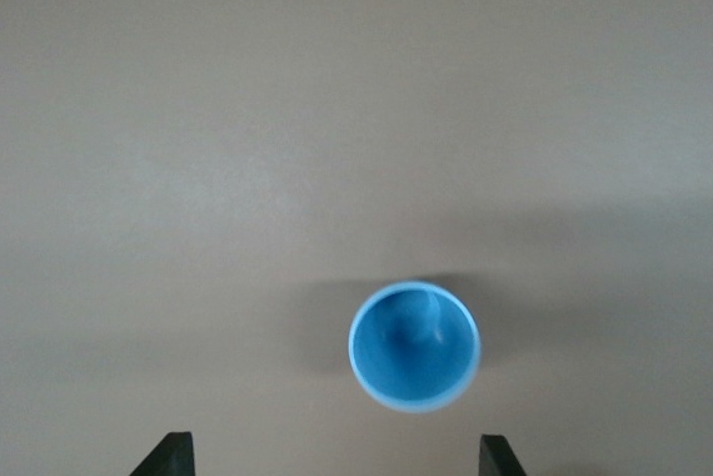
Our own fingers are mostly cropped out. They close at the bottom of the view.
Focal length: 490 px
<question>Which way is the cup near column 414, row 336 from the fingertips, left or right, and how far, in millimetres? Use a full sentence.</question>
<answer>The horizontal offset in the image from the tool tip to the cup near column 414, row 336 is 50 millimetres to the right.</answer>
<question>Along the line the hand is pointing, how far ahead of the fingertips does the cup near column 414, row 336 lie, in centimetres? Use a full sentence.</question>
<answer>For the fingertips to be even with the cup near column 414, row 336, the arm must advance 23.9 centimetres.</answer>
